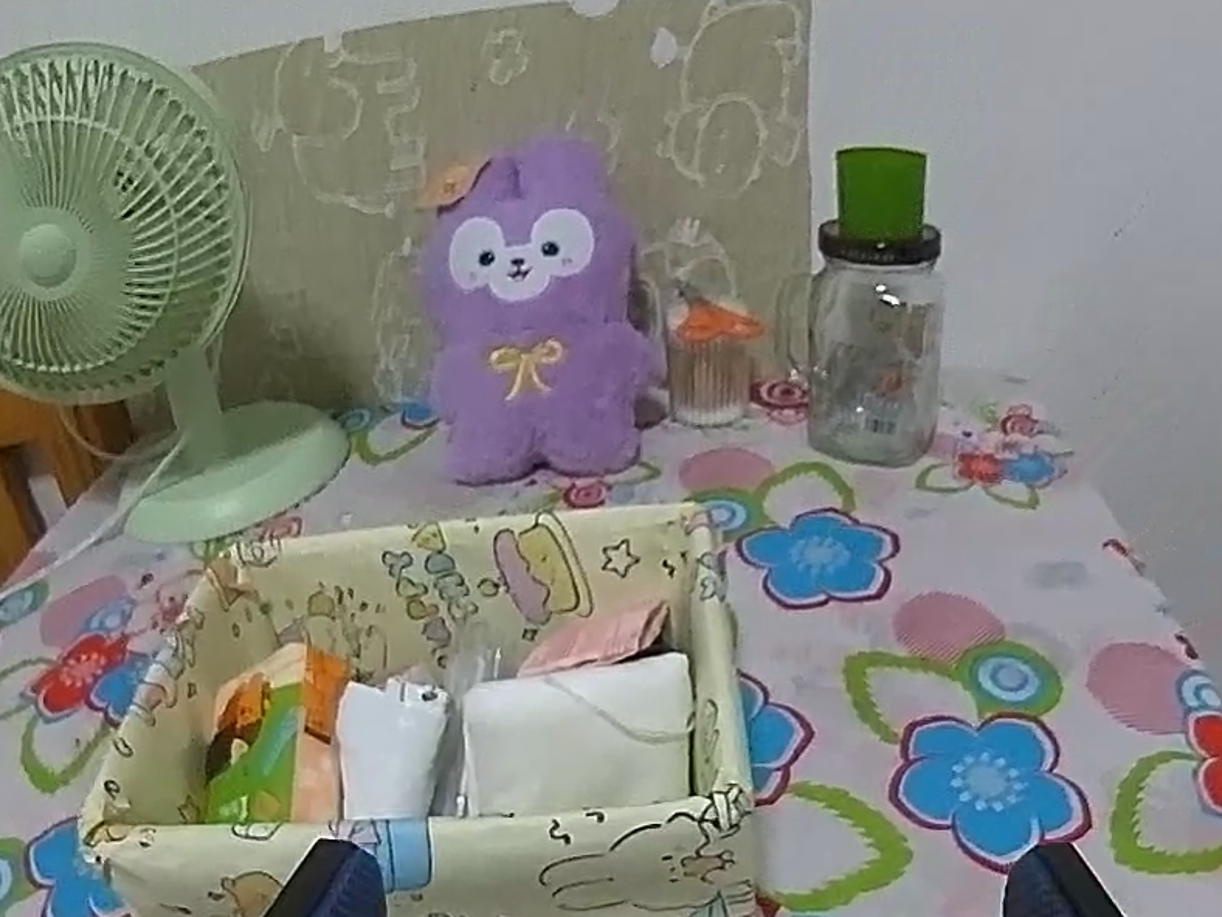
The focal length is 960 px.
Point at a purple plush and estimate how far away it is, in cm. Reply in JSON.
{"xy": [523, 278], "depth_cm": 54.2}
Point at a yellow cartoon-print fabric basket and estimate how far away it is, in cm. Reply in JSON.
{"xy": [635, 900], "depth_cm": 25.1}
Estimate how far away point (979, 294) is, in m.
0.647
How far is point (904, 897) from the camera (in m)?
0.320
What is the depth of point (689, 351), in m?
0.592
